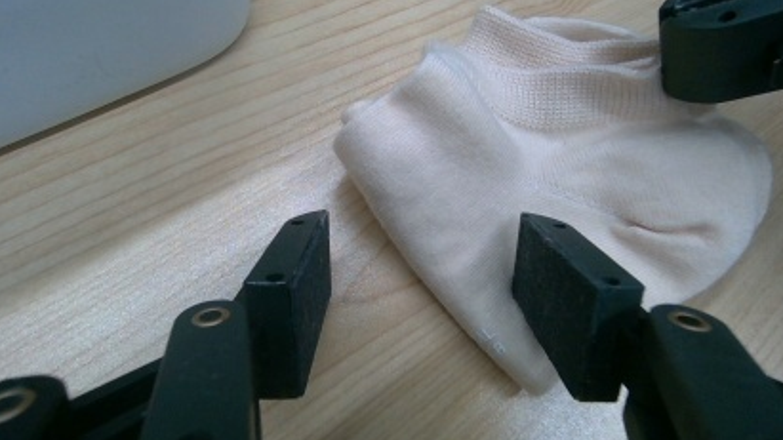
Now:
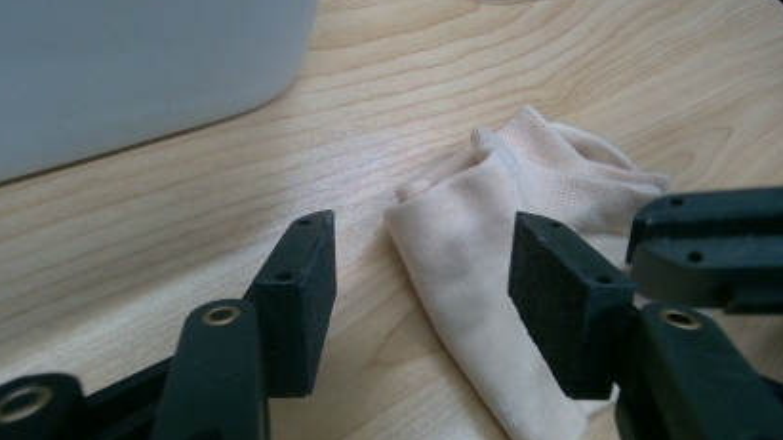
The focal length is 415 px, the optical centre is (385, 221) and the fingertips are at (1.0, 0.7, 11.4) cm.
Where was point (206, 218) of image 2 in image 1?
[163, 174]
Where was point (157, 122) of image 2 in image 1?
[100, 86]
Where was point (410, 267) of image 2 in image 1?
[367, 197]
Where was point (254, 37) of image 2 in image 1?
out of view
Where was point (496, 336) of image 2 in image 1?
[472, 259]
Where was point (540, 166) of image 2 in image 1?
[509, 68]
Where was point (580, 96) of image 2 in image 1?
out of view
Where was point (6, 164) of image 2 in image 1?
out of view
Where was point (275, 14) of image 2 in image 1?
out of view
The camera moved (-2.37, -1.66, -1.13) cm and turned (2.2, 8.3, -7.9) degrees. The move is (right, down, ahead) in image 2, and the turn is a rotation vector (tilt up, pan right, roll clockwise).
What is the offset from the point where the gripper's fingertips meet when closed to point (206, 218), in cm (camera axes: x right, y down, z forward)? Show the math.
Same point in image 1: (163, 174)
Lens distortion: small
With the camera's turn undone = (163, 174) rotated by (-2.2, -8.3, 7.9) degrees = (89, 149)
Disparity in x = 89 - 206 = -117 px
Pixels from centre = 89 - 385 = -296 px
Depth = (focal length * move right - pixels from centre * move ahead) / disparity = (415 * (-2.37) - (-296) * (-1.13)) / (-117) = (-983.55 - 334.48) / (-117) = -1318.03 / (-117) = 11.3 cm
Right of the camera = (x - centre x) * depth / focal length = (206 - 385) * 11.3 / 415 = -4.9 cm
Down from the camera = (y - centre y) * depth / focal length = (218 - 221) * 11.3 / 415 = -0.1 cm
From the fingertips = (right, down, depth) - fingertips = (-4.9, -0.1, 11.3) - (1.0, 0.7, 11.4) = (-5.9, -0.8, -0.1) cm
Between the fingers? no
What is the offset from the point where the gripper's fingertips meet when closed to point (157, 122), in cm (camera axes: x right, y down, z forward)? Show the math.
Same point in image 1: (100, 86)
Lens distortion: small
With the camera's turn undone = (100, 86) rotated by (-2.2, -8.3, 7.9) degrees = (30, 43)
Disparity in x = 30 - 157 = -127 px
Pixels from centre = 30 - 385 = -355 px
Depth = (focal length * move right - pixels from centre * move ahead) / disparity = (415 * (-2.37) - (-355) * (-1.13)) / (-127) = (-983.55 - 401.15) / (-127) = -1384.7 / (-127) = 10.9 cm
Right of the camera = (x - centre x) * depth / focal length = (157 - 385) * 10.9 / 415 = -6.0 cm
Down from the camera = (y - centre y) * depth / focal length = (122 - 221) * 10.9 / 415 = -2.6 cm
From the fingertips = (right, down, depth) - fingertips = (-6.0, -2.6, 10.9) - (1.0, 0.7, 11.4) = (-7.0, -3.3, -0.5) cm
Between the fingers? no
